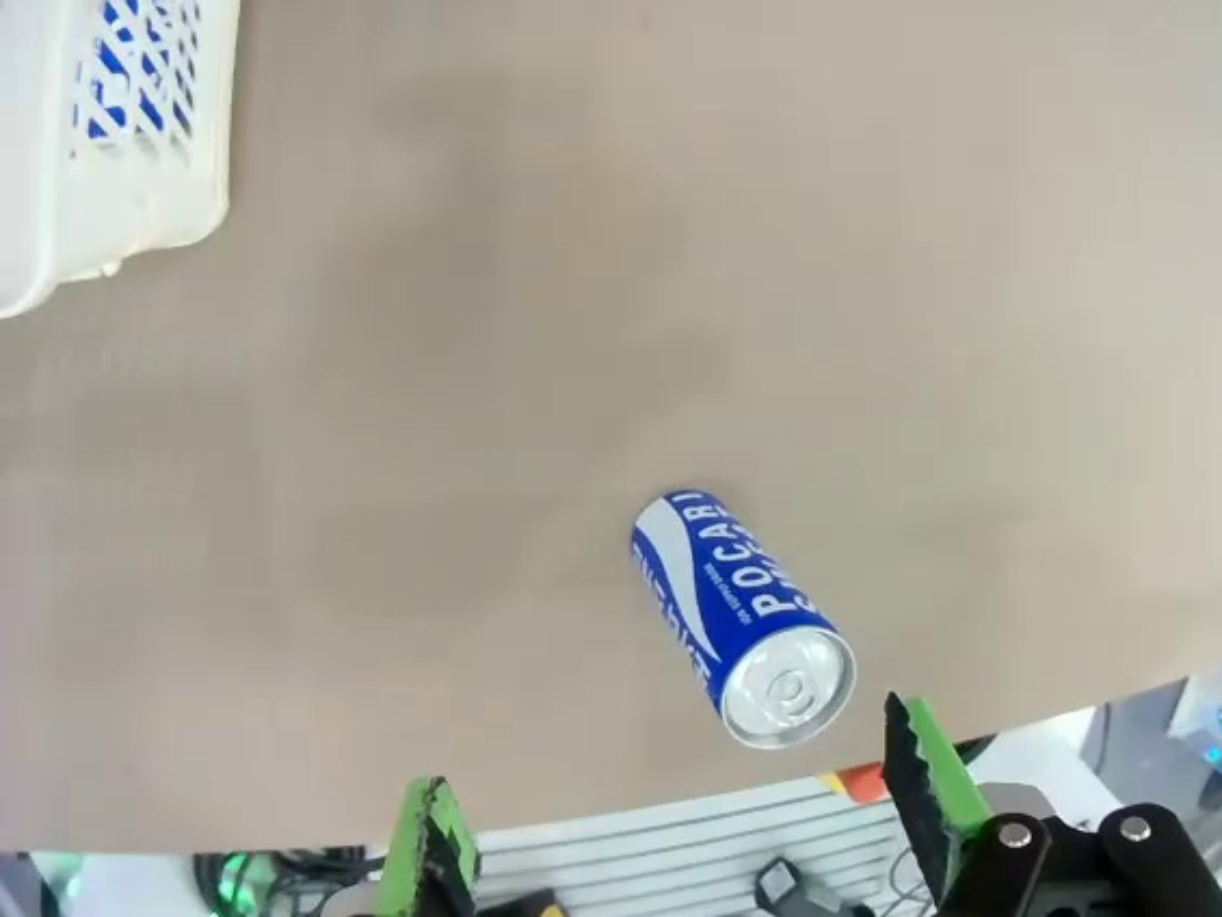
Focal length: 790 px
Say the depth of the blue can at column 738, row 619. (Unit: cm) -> Estimated at 27.4 centimetres.
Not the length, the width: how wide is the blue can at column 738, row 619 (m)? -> It measures about 0.046 metres.
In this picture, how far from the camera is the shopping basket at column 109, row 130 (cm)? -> About 14.0 centimetres from the camera.
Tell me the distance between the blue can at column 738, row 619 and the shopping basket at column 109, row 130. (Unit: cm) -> Around 25.0 centimetres.
